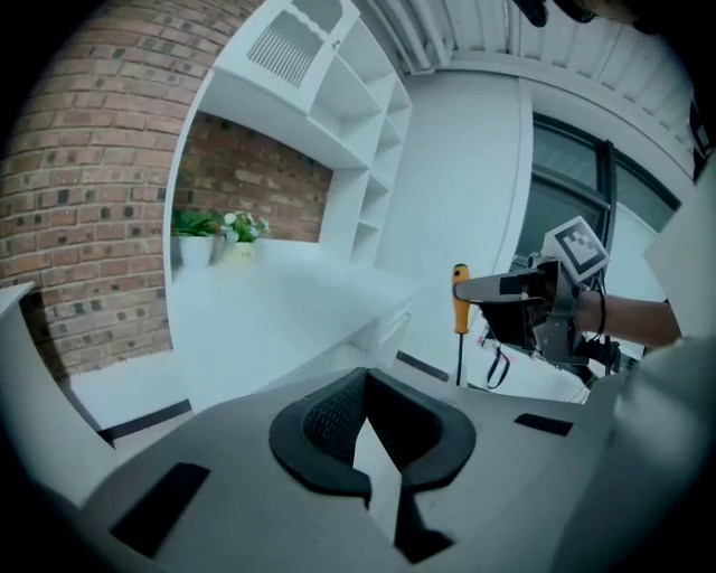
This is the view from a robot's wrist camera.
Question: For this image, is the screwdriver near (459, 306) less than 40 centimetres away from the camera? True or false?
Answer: True.

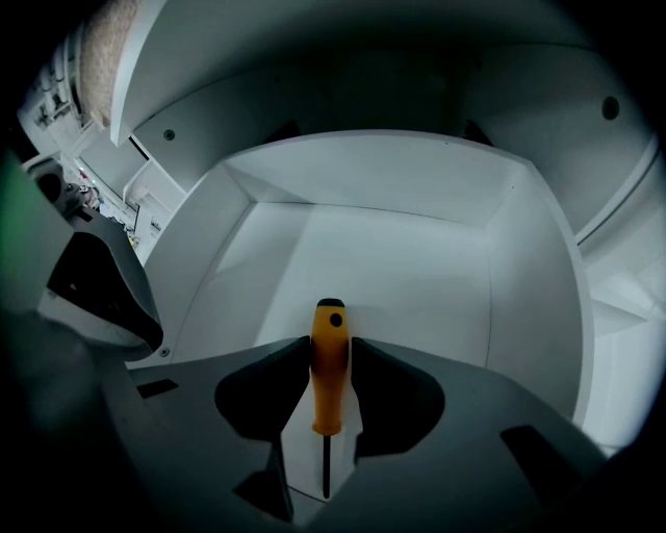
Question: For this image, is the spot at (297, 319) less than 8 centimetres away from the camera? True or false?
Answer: False.

